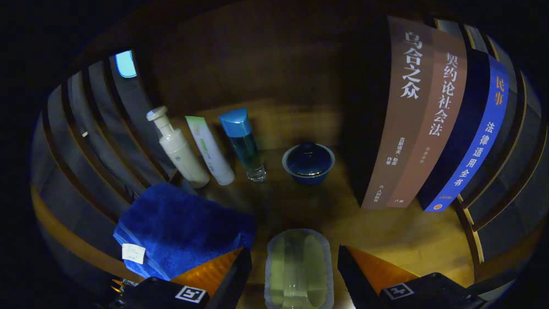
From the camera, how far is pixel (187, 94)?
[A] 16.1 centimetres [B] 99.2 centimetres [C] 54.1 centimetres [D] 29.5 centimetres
[D]
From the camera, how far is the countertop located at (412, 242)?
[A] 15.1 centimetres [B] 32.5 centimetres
[A]
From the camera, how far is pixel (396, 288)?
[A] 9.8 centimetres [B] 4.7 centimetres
[B]
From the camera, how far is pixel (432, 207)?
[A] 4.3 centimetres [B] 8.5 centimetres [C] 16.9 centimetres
[C]
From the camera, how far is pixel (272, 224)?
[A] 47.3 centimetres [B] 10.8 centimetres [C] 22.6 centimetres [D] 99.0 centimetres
[C]
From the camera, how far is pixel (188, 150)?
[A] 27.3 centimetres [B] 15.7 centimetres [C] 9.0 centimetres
[A]
